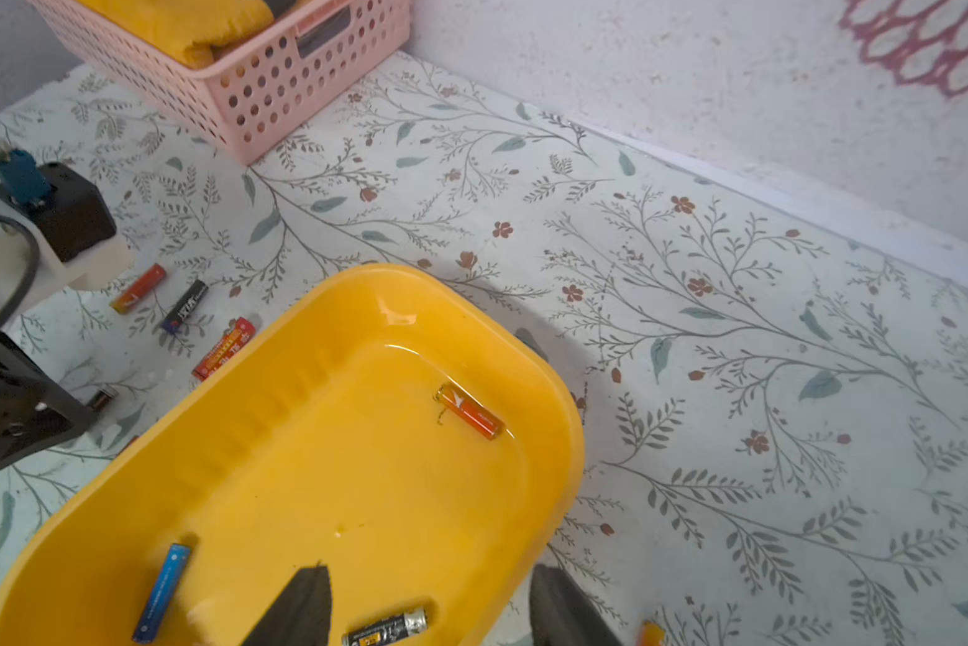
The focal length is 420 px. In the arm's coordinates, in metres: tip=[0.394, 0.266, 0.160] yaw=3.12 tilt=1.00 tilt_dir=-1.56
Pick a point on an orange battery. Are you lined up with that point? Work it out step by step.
Orange battery: pixel (452, 396)
Going straight down, the gripper lands at: (443, 611)
Gap right in the picture ≈ 0.007 m
Gap up in the picture ≈ 0.109 m
Picture right, in the arm's axes = (cos(yaw), sin(yaw)) = (cos(3.12), sin(3.12)) = (-1.000, 0.022)
Picture up, in the arm's axes = (-sin(yaw), cos(yaw)) = (-0.022, -1.000)
Move = gap right × picture right + gap up × picture up = 0.007 × (-1.000, 0.022) + 0.109 × (-0.022, -1.000) = (-0.009, -0.109) m
Target = tip + move = (0.394, 0.266) + (-0.009, -0.109) = (0.385, 0.157) m
Distance to move = √((-0.009)² + (-0.109)²) = 0.109 m
Lined up (within 0.02 m)? 0.109 ≥ 0.02, so no
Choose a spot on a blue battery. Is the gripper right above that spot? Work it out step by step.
Blue battery: pixel (179, 551)
Going straight down, the gripper lands at: (443, 611)
Gap right in the picture ≈ -0.142 m
Gap up in the picture ≈ 0.024 m
Picture right, in the arm's axes = (cos(yaw), sin(yaw)) = (cos(3.12), sin(3.12)) = (-1.000, 0.022)
Picture up, in the arm's axes = (-sin(yaw), cos(yaw)) = (-0.022, -1.000)
Move = gap right × picture right + gap up × picture up = -0.142 × (-1.000, 0.022) + 0.024 × (-0.022, -1.000) = (0.141, -0.027) m
Target = tip + move = (0.394, 0.266) + (0.141, -0.027) = (0.535, 0.239) m
Distance to move = √(0.141² + (-0.027)²) = 0.144 m
Lined up (within 0.02 m)? 0.144 ≥ 0.02, so no
